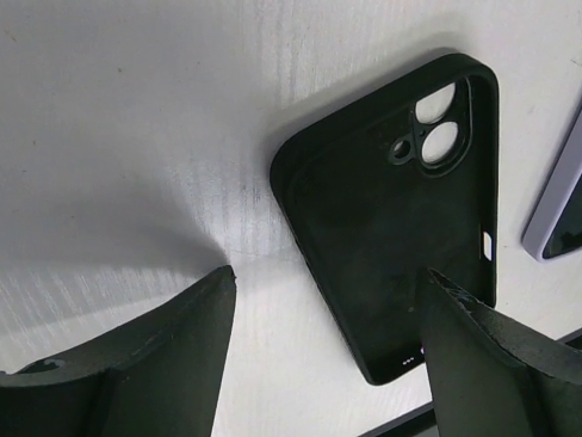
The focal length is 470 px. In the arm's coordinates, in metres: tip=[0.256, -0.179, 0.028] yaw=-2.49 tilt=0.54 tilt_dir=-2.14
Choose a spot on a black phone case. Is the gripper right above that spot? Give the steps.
Black phone case: pixel (376, 215)
Where the gripper would land: (311, 259)
Error right in the image ≈ 0.025 m
Error up in the image ≈ 0.008 m
Image right, in the arm's axes = (cos(yaw), sin(yaw)) = (cos(-2.49), sin(-2.49)) = (-0.795, -0.606)
Image up, in the arm's axes = (-sin(yaw), cos(yaw)) = (0.606, -0.795)
Move = error right * image right + error up * image up = 0.025 * (-0.795, -0.606) + 0.008 * (0.606, -0.795) = (-0.015, -0.022) m
Goal = tip + move = (0.256, -0.179) + (-0.015, -0.022) = (0.241, -0.201) m
Length of the move = sqrt((-0.015)^2 + (-0.022)^2) = 0.027 m
Lined up (within 0.02 m)? 0.027 >= 0.02, so no
